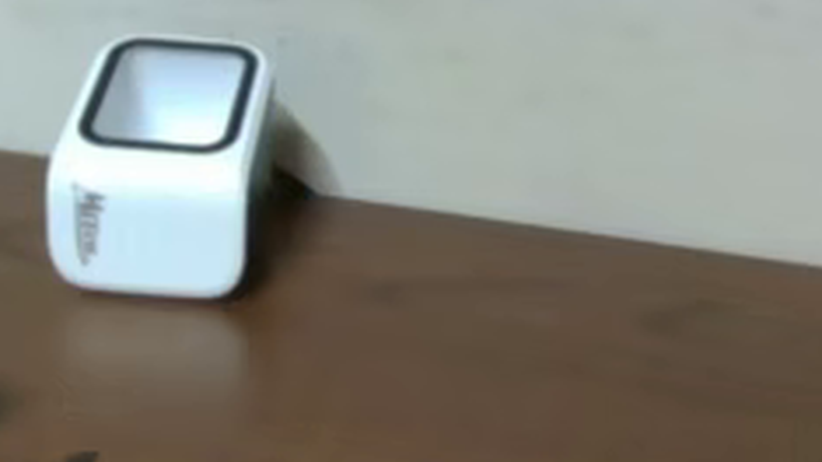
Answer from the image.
Query: If the left and right halves of the photo were swapped, would the white scanner end up in the left half?
Result: no
Query: Looking at this photo's reflection in a mirror, which side of the picture is the white scanner on, left or right?
Result: right
